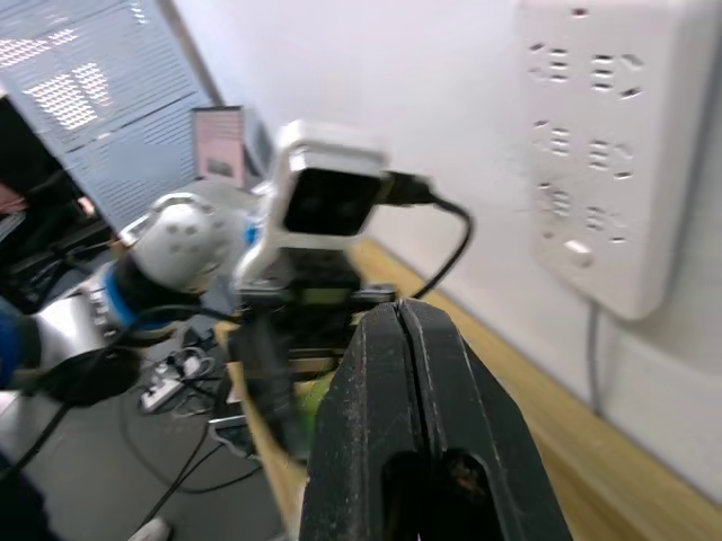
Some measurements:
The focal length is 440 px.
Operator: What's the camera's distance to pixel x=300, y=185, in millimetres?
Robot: Roughly 180 millimetres from the viewpoint.
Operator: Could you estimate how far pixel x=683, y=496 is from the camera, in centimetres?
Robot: Roughly 33 centimetres from the viewpoint.
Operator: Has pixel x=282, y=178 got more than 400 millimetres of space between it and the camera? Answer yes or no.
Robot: no
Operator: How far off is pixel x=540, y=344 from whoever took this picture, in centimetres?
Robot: Looks like 44 centimetres.
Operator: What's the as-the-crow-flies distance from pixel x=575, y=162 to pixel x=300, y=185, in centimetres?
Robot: They're about 14 centimetres apart.
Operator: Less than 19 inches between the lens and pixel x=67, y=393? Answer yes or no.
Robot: yes
